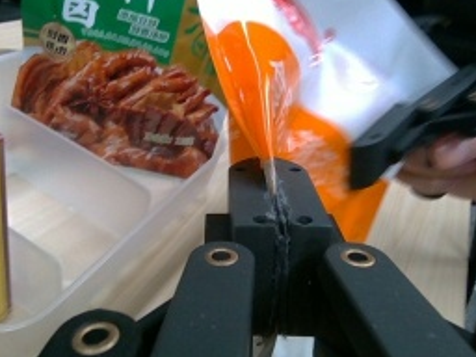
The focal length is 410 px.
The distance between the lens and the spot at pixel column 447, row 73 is 18.8 centimetres.
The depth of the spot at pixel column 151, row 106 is 30.7 centimetres.
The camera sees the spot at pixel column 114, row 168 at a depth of 26.5 centimetres.
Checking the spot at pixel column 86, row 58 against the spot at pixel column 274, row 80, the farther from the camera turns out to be the spot at pixel column 86, row 58.
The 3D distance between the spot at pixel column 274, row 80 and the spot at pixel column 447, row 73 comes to 11.4 centimetres.
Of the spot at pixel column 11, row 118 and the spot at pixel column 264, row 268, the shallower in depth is the spot at pixel column 264, row 268.
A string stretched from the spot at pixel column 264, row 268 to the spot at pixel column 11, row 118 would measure 27.4 centimetres.
